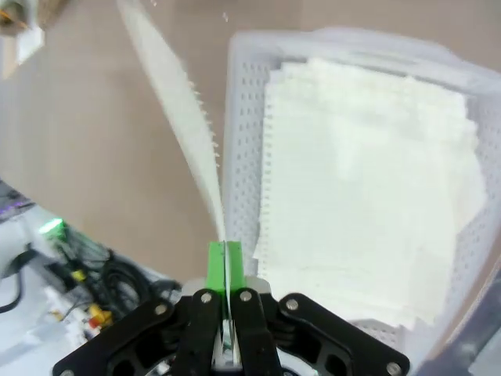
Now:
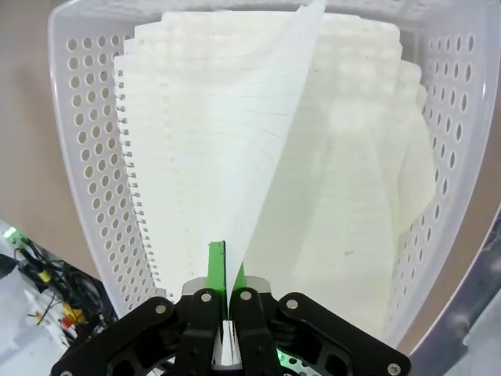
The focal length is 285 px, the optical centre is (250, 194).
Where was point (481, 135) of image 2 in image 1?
out of view
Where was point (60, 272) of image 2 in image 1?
[96, 273]
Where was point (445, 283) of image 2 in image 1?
[477, 277]
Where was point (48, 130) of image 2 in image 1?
[153, 132]
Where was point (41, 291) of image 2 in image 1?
[67, 291]
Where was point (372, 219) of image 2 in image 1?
[438, 221]
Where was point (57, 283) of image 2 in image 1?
[90, 284]
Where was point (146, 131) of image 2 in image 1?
[285, 146]
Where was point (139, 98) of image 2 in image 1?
[284, 119]
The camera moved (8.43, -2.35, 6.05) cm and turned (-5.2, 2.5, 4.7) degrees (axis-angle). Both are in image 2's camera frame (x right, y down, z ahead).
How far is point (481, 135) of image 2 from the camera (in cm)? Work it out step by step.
Same point in image 1: out of view, so can't triangulate
Estimated depth ≈ 7.4 cm
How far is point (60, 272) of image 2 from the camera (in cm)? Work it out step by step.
Same point in image 1: (96, 273)
Lens distortion: too large to triangulate
Estimated depth ≈ 70.9 cm
